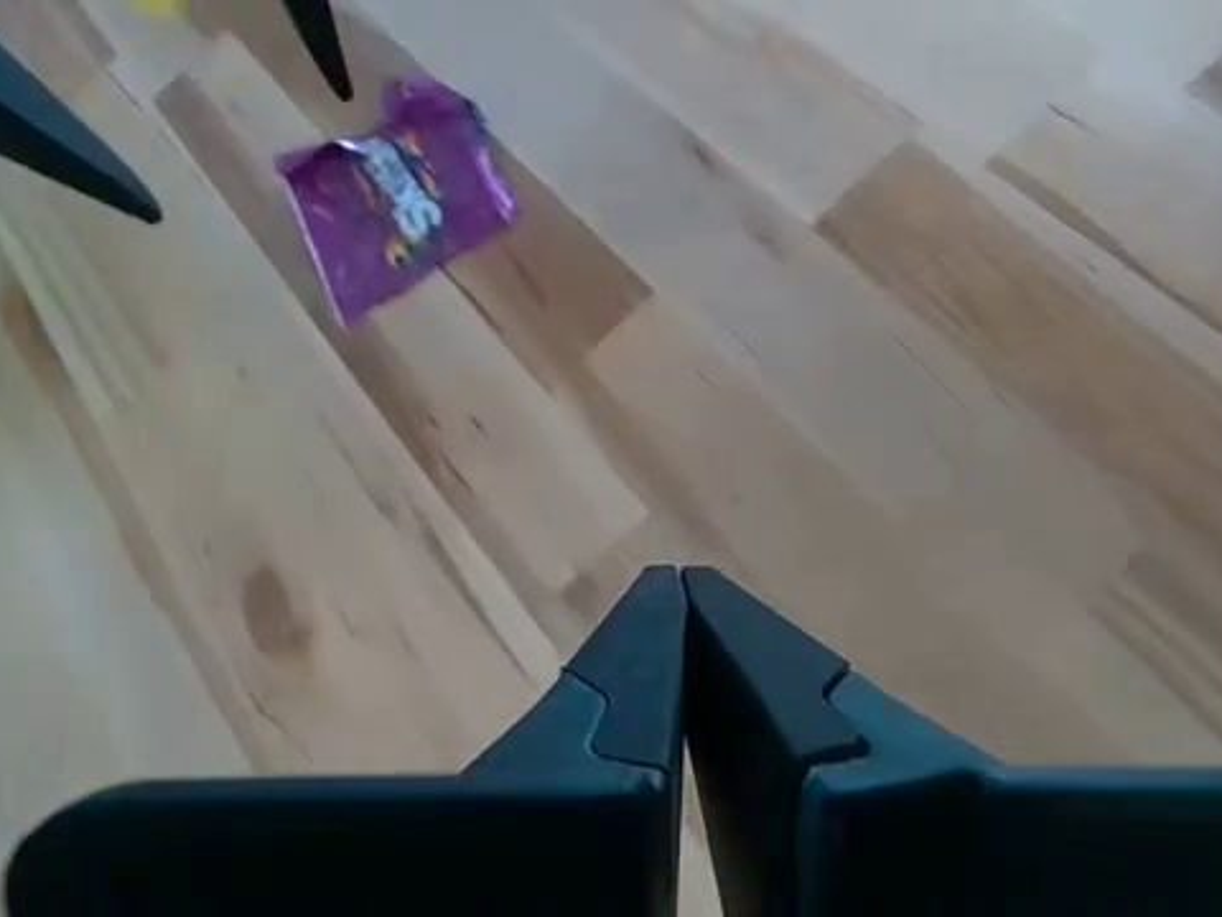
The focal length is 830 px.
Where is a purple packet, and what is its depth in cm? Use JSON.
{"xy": [403, 194], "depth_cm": 27.7}
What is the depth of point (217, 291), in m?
0.298
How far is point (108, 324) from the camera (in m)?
0.310
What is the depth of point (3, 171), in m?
0.357
